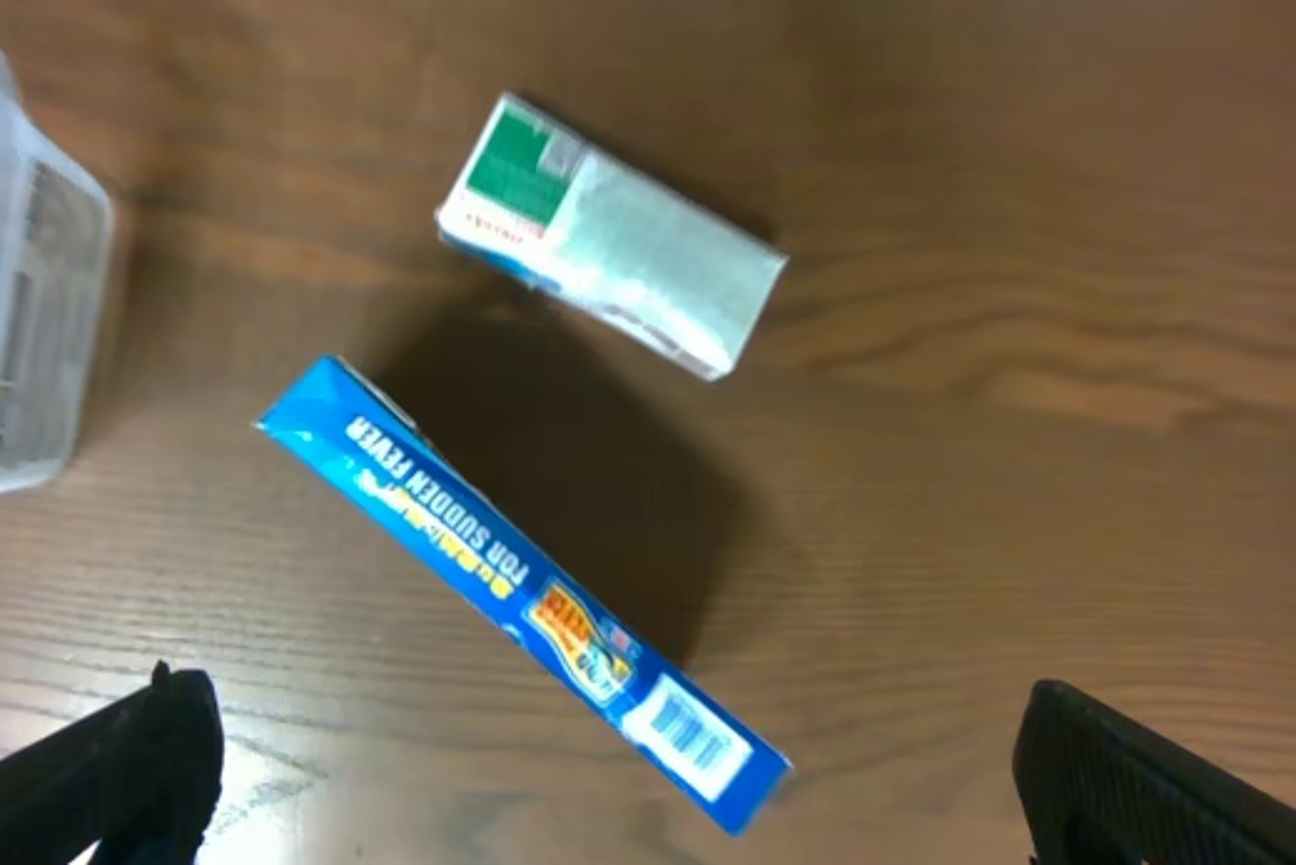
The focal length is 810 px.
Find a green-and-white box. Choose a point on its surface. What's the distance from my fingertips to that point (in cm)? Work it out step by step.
Where the fingertips would meet: at (614, 742), depth ≈ 9.5 cm
Green-and-white box: at (554, 210), depth ≈ 28.4 cm
Forward = object depth - fingertip depth = 28.4 - 9.5 = 18.9 cm
Right of the fingertips ≈ -2.1 cm
Down from the fingertips ≈ -11.7 cm
Straight-line distance = sqrt(forward^2 + right^2 + down^2) = sqrt(18.9^2 + (-2.1)^2 + (-11.7)^2) = 22.3 cm
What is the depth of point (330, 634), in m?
0.297
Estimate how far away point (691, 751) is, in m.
0.212
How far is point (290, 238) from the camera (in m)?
0.292
